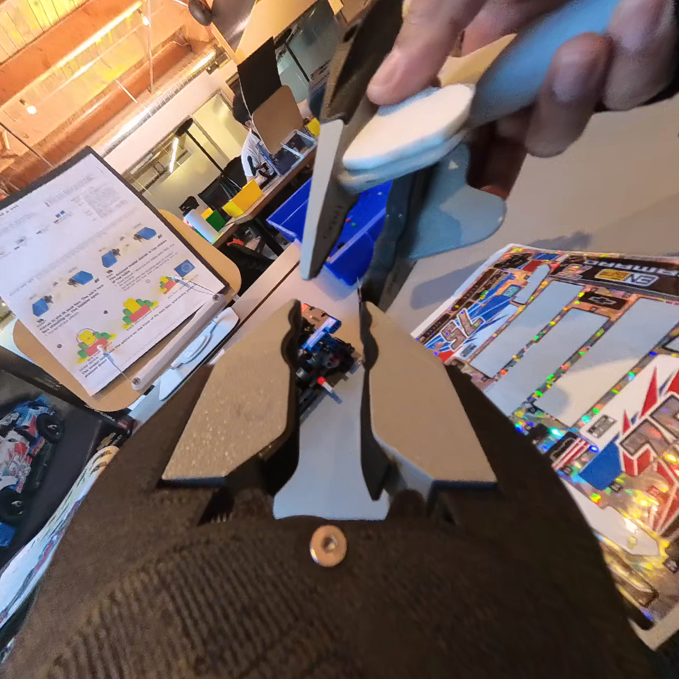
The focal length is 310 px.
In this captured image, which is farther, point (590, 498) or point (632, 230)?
point (632, 230)

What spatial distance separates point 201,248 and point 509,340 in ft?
1.822

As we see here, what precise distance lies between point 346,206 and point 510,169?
0.290 ft

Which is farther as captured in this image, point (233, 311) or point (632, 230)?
point (233, 311)

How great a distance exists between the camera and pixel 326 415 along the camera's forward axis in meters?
0.278

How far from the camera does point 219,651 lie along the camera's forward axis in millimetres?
40

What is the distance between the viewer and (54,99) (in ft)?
14.833

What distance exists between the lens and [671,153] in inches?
9.09

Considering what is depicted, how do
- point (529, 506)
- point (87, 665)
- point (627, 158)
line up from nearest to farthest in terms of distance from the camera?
point (87, 665), point (529, 506), point (627, 158)

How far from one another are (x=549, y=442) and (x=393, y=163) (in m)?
0.155

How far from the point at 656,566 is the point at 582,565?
10.9cm

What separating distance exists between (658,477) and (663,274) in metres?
0.118

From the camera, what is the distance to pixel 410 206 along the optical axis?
155mm

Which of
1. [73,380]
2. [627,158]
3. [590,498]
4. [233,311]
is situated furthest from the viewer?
[233,311]

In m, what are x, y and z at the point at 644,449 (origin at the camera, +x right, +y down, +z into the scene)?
(0.133, 0.048, 0.139)

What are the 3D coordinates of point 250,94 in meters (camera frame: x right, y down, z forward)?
(-0.471, -1.297, 1.572)

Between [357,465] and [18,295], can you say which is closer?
[357,465]

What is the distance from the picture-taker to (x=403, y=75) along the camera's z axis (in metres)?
0.110

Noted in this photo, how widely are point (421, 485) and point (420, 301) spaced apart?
0.834 ft

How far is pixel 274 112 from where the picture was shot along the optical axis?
67.64 inches

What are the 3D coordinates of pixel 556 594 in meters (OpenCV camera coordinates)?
(0.034, 0.040, 0.050)

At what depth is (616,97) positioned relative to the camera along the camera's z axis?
0.109 meters

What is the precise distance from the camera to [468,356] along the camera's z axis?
0.226 meters
